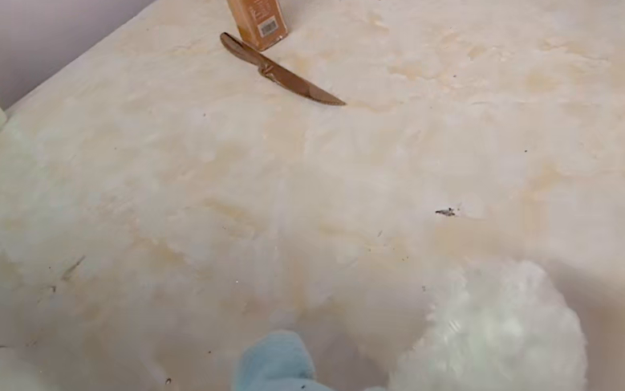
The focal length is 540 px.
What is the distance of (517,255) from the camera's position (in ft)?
1.103

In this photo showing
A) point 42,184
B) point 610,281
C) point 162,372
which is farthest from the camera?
point 42,184

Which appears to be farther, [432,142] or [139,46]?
[139,46]

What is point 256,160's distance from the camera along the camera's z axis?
0.472 metres

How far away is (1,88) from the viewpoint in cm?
70.5

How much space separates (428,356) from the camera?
232 millimetres

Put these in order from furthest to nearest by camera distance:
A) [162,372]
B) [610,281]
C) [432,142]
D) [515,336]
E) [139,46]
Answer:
1. [139,46]
2. [432,142]
3. [162,372]
4. [610,281]
5. [515,336]

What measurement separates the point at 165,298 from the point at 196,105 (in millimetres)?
216

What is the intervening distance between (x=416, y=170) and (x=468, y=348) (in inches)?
7.99

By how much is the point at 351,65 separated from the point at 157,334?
0.286 meters

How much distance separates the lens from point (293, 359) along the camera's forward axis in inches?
10.84

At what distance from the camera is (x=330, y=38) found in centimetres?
56.7

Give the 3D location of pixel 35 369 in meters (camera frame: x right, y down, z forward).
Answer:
(-0.181, 0.106, 0.397)

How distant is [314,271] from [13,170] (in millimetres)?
355

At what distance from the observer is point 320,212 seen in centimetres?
41.1

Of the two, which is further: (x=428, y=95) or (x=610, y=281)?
(x=428, y=95)

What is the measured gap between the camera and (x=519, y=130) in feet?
1.328

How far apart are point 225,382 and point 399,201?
0.530 ft

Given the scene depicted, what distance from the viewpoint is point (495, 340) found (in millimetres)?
217

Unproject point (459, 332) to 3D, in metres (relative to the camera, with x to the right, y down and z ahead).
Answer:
(0.063, 0.053, 0.227)

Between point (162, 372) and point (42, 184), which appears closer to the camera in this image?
point (162, 372)

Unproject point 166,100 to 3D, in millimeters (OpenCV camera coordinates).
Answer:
(-147, -95, 576)

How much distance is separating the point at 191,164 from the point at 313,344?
21.8 centimetres
